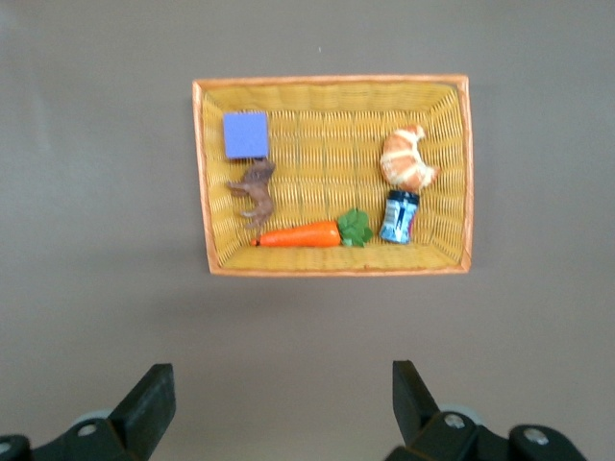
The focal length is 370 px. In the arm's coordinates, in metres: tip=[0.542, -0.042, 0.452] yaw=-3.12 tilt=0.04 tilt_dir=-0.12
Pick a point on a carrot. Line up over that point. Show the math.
Carrot: pixel (317, 234)
Where the gripper would land: (310, 240)
Error right in the image ≈ 0.011 m
Error up in the image ≈ 0.009 m
Image right, in the arm's axes = (cos(yaw), sin(yaw)) = (cos(-3.12), sin(-3.12)) = (-1.000, -0.022)
Image up, in the arm's axes = (-sin(yaw), cos(yaw)) = (0.022, -1.000)
Move = error right · image right + error up · image up = 0.011 · (-1.000, -0.022) + 0.009 · (0.022, -1.000) = (-0.011, -0.009) m
Goal = tip + move = (0.542, -0.042) + (-0.011, -0.009) = (0.531, -0.051) m
Distance to move = √((-0.011)² + (-0.009)²) = 0.014 m
Lined up to begin with (within 0.02 m)? 0.014 < 0.02, so yes
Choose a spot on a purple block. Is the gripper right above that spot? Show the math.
Purple block: pixel (246, 141)
Where the gripper would land: (310, 240)
Error right in the image ≈ -0.088 m
Error up in the image ≈ 0.147 m
Image right, in the arm's axes = (cos(yaw), sin(yaw)) = (cos(-3.12), sin(-3.12)) = (-1.000, -0.022)
Image up, in the arm's axes = (-sin(yaw), cos(yaw)) = (0.022, -1.000)
Move = error right · image right + error up · image up = -0.088 · (-1.000, -0.022) + 0.147 · (0.022, -1.000) = (0.091, -0.145) m
Goal = tip + move = (0.542, -0.042) + (0.091, -0.145) = (0.633, -0.187) m
Distance to move = √(0.091² + (-0.145)²) = 0.171 m
Lined up (within 0.02 m)? 0.171 ≥ 0.02, so no
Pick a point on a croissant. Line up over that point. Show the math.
Croissant: pixel (405, 170)
Where the gripper would land: (310, 240)
Error right in the image ≈ 0.141 m
Error up in the image ≈ 0.106 m
Image right, in the arm's axes = (cos(yaw), sin(yaw)) = (cos(-3.12), sin(-3.12)) = (-1.000, -0.022)
Image up, in the arm's axes = (-sin(yaw), cos(yaw)) = (0.022, -1.000)
Move = error right · image right + error up · image up = 0.141 · (-1.000, -0.022) + 0.106 · (0.022, -1.000) = (-0.139, -0.109) m
Goal = tip + move = (0.542, -0.042) + (-0.139, -0.109) = (0.403, -0.151) m
Distance to move = √((-0.139)² + (-0.109)²) = 0.177 m
Lined up to begin with (within 0.02 m)? 0.177 ≥ 0.02, so no
